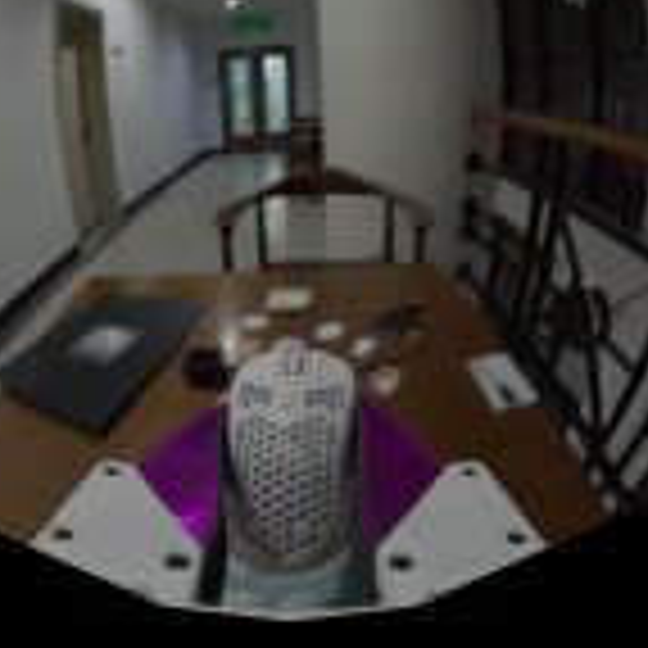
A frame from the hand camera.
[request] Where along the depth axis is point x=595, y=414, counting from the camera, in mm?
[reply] 815 mm
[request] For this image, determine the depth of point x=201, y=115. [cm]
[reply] 606.6 cm
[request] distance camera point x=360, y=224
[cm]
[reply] 177.7 cm
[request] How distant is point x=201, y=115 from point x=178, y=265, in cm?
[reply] 477.3 cm
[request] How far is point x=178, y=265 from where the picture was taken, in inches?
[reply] 107.2 in
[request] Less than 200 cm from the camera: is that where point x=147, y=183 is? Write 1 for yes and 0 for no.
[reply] 0
